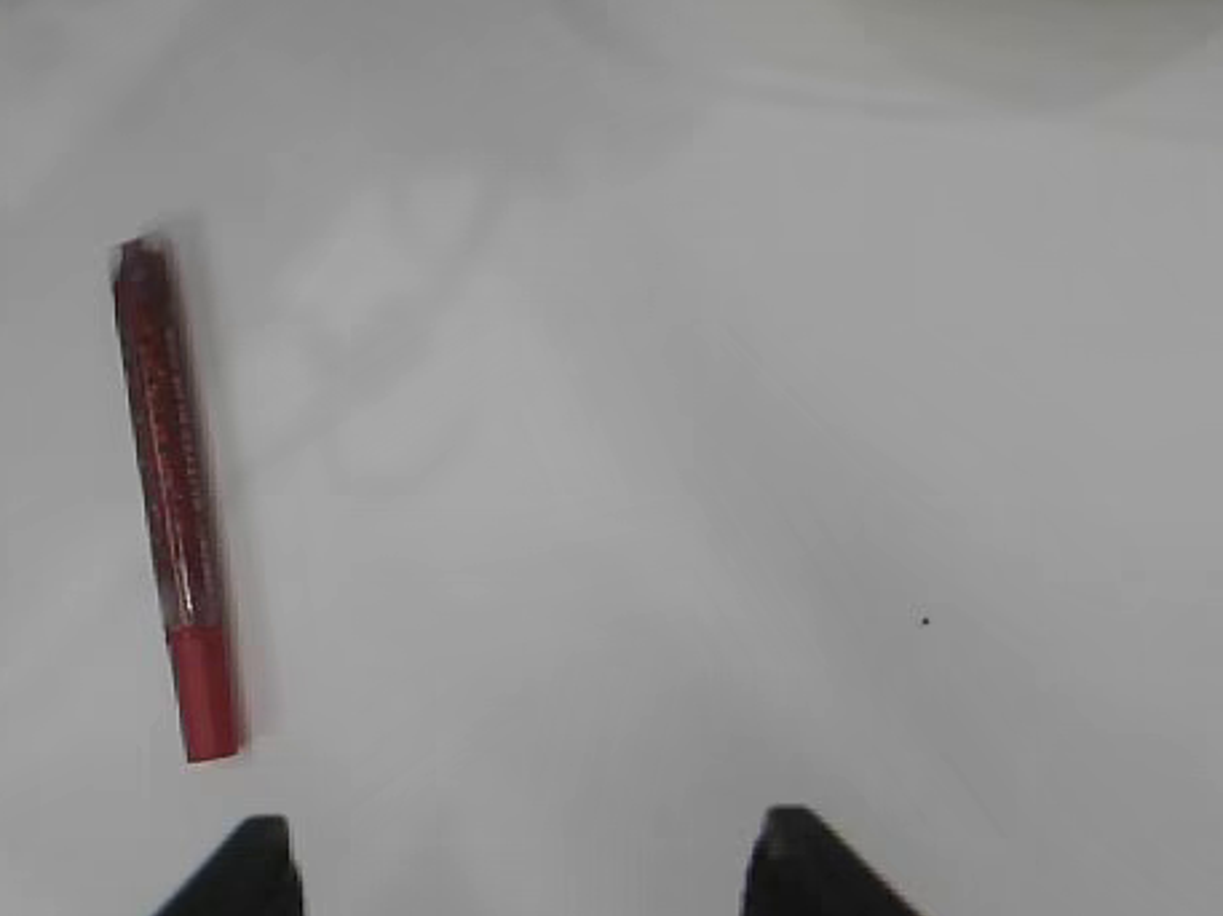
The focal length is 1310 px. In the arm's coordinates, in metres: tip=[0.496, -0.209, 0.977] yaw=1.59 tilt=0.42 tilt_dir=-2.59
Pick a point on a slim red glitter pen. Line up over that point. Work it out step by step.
Slim red glitter pen: pixel (143, 274)
Spot straight below the gripper: (680, 628)
Offset right in the image ≈ -0.131 m
Offset up in the image ≈ 0.085 m
Image right, in the arm's axes = (cos(yaw), sin(yaw)) = (cos(1.59), sin(1.59)) = (-0.019, 1.000)
Image up, in the arm's axes = (-sin(yaw), cos(yaw)) = (-1.000, -0.019)
Move = offset right · image right + offset up · image up = -0.131 · (-0.019, 1.000) + 0.085 · (-1.000, -0.019) = (-0.083, -0.133) m
Target = tip + move = (0.496, -0.209) + (-0.083, -0.133) = (0.413, -0.342) m
Length of the move = √((-0.083)² + (-0.133)²) = 0.157 m
Lined up before the move (within 0.02 m)? 0.157 ≥ 0.02, so no
